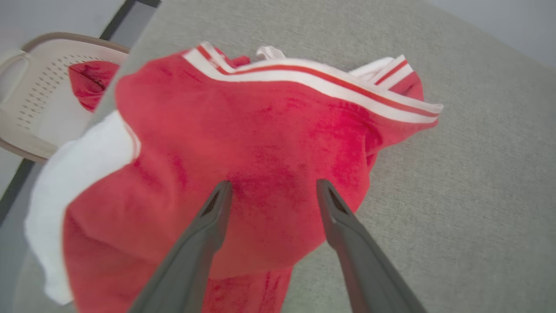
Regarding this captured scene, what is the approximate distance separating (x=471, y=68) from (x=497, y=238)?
198mm

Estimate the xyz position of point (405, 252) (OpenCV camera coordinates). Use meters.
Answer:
(0.111, 0.089, 0.181)

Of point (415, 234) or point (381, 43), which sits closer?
point (415, 234)

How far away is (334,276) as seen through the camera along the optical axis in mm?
174

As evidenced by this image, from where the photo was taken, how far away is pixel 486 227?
19.3 centimetres

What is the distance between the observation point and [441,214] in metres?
0.193

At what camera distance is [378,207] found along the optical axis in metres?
0.190

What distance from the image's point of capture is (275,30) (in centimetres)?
22.3

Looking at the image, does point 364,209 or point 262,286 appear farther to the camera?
point 364,209

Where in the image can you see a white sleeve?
[82,160]

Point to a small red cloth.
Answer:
(88, 80)

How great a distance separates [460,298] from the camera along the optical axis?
17.5cm

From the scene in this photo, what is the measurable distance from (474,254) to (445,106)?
150 mm

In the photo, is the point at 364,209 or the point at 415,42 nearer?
the point at 364,209

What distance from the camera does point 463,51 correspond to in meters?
0.257

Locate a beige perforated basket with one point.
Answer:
(39, 65)

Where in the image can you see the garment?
(260, 130)

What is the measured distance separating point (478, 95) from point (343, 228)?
0.284 metres

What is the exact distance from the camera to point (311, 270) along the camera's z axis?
174 mm

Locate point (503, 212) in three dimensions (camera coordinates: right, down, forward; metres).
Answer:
(0.224, 0.063, 0.199)

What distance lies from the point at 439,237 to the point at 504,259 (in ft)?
0.238
